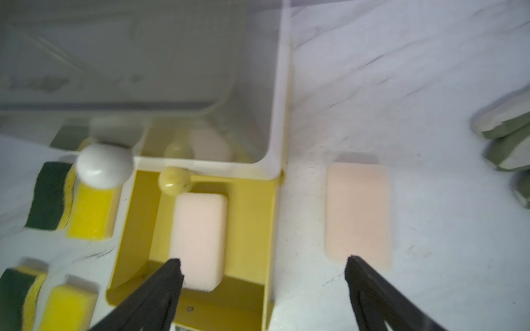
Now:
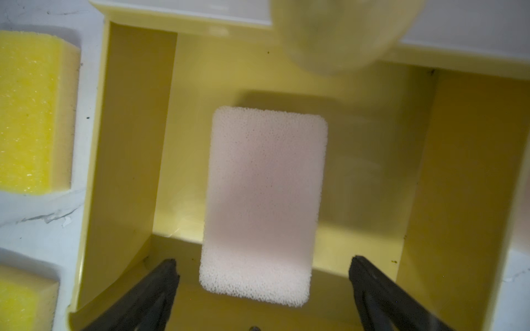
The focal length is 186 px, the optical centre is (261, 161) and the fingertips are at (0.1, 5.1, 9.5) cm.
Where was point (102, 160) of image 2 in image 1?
[129, 220]
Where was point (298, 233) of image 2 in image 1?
[207, 251]
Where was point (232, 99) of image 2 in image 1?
[187, 188]
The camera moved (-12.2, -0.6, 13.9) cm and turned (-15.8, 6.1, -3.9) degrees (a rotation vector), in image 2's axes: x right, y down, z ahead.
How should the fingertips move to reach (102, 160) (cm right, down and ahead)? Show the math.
Match in image 1: (129, 220)
Lens distortion: small
With the camera's turn undone = (129, 220) rotated by (15.8, -6.1, 3.9) degrees = (101, 159)
Disparity in x = 101 − 102 = -1 px, too small to triangulate
Depth by eye ≈ 9.6 cm
Right of the camera = (x − centre x) × depth ÷ focal length = (102 − 261) × 9.6 ÷ 186 = -8.2 cm
Down from the camera = (y − centre y) × depth ÷ focal length = (160 − 161) × 9.6 ÷ 186 = -0.1 cm
Offset = (right, down, depth) − fingertips = (-8.2, -0.1, 9.6) − (0.1, 5.1, 9.5) = (-8.3, -5.2, 0.1) cm
Between the fingers? no
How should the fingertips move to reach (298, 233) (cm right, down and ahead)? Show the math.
Match in image 1: (207, 251)
Lens distortion: small
With the camera's turn undone = (207, 251) rotated by (15.8, -6.1, 3.9) degrees = (186, 192)
Disparity in x = 186 − 298 = -112 px
Pixels from centre = 186 − 261 = -75 px
Depth = (focal length × move right − pixels from centre × move ahead) ÷ disparity = (186 × (-12.2) − (-75) × 13.9) ÷ (-112) = (-2269.2 − (-1042.5)) ÷ (-112) = -1226.7 ÷ (-112) = 11.0 cm
Right of the camera ≈ 2.2 cm
Down from the camera ≈ 4.0 cm
Offset = (right, down, depth) − fingertips = (2.2, 4.0, 11.0) − (0.1, 5.1, 9.5) = (2.1, -1.1, 1.5) cm
Between the fingers? no
